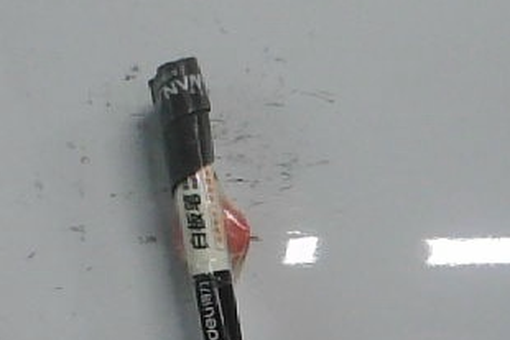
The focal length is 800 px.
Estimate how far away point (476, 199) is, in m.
0.318
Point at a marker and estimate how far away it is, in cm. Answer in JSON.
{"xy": [180, 92], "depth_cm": 29.1}
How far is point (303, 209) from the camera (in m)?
0.318
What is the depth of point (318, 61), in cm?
32.2
